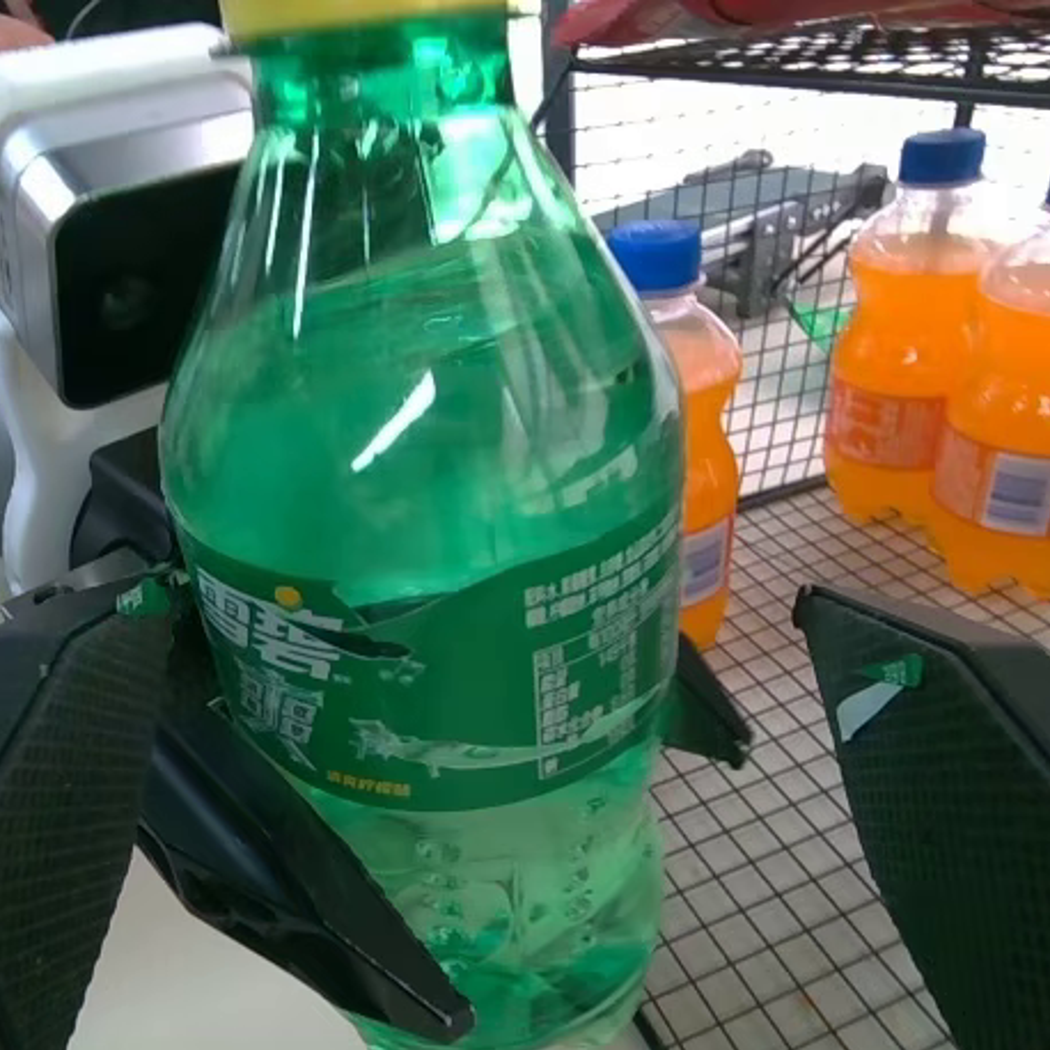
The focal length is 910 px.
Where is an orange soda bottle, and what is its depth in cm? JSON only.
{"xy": [918, 257], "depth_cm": 34.7}
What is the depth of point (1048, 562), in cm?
33.1
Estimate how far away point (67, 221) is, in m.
0.11
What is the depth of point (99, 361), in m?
0.13
